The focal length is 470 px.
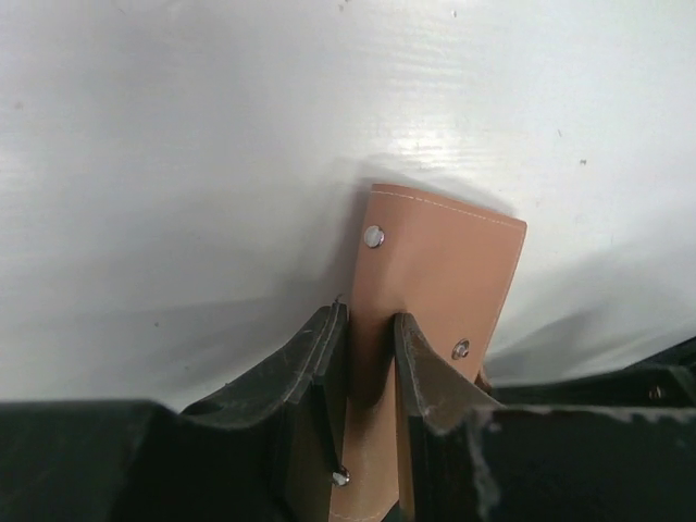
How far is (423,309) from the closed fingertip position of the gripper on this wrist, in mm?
17

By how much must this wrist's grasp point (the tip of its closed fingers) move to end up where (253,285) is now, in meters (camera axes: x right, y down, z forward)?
(-0.036, -0.011, -0.002)

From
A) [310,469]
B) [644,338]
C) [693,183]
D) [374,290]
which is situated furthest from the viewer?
[644,338]

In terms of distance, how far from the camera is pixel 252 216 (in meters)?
0.137

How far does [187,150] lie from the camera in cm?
12.2

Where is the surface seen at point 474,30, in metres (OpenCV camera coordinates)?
(0.039, -0.071, 0.144)

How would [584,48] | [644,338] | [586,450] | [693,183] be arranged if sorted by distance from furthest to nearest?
[644,338] > [693,183] > [584,48] > [586,450]

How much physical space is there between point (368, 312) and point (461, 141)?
0.069 metres

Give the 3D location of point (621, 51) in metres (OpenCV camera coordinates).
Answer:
(0.107, -0.082, 0.176)

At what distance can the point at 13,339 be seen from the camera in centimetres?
12.3

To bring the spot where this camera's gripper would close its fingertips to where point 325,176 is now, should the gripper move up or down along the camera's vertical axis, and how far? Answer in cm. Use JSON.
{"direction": "up", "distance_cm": 4.3}

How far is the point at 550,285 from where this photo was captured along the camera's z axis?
22.0 cm

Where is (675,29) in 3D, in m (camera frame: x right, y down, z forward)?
(0.135, -0.096, 0.184)

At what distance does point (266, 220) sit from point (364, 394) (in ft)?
0.194

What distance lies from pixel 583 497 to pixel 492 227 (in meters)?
0.142

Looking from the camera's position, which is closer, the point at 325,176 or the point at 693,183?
the point at 325,176

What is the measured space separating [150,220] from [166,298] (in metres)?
0.024

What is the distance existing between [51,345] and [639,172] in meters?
0.242

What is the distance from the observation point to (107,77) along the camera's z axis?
0.108 metres

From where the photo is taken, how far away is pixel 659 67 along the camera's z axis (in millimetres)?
189

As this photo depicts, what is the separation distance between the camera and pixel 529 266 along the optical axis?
206 mm

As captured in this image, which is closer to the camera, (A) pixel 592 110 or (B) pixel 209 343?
(B) pixel 209 343

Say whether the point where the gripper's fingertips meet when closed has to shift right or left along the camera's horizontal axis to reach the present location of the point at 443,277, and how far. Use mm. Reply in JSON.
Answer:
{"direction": "right", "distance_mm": 24}

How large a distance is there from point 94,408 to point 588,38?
0.629 feet

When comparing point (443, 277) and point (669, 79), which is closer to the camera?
point (443, 277)

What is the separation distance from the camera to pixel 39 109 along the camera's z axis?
0.105 metres

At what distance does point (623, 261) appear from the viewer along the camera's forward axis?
0.241 m
